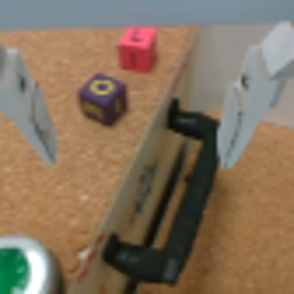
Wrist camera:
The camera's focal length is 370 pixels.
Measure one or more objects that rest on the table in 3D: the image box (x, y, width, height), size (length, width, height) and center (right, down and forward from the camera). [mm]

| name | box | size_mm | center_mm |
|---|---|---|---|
| purple letter cube | [80, 74, 46, 52] | [38, 35, 38] | [-43, -45, 373] |

